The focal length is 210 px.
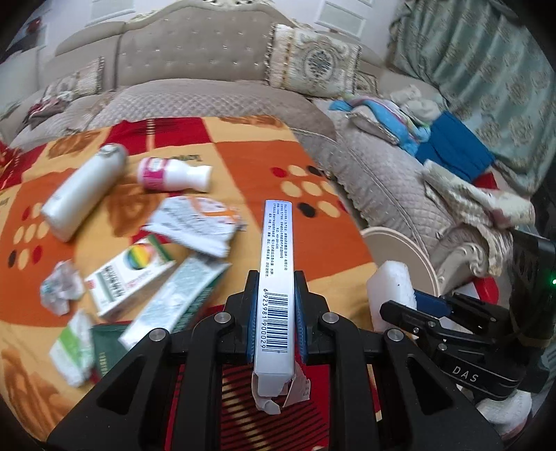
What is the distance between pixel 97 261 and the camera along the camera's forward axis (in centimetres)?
19.8

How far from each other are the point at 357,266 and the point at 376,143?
3.007 feet

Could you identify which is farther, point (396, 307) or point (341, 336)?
point (396, 307)

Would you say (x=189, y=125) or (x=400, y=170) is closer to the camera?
(x=189, y=125)

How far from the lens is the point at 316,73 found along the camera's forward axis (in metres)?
1.185

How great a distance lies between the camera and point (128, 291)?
166mm

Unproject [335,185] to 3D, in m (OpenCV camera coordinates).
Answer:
(0.366, -0.247, 1.243)

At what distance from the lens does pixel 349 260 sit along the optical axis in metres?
0.284

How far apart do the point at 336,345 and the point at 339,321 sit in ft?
0.044

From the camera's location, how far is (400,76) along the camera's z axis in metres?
1.328

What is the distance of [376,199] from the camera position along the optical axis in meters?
0.906

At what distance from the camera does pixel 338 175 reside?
3.884 ft

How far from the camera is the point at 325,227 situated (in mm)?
314

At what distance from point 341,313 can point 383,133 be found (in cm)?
102.1

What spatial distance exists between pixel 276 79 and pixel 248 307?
1513 mm

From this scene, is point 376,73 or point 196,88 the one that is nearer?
point 196,88

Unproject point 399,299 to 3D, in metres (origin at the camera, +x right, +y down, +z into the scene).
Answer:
(0.104, 0.061, 0.150)
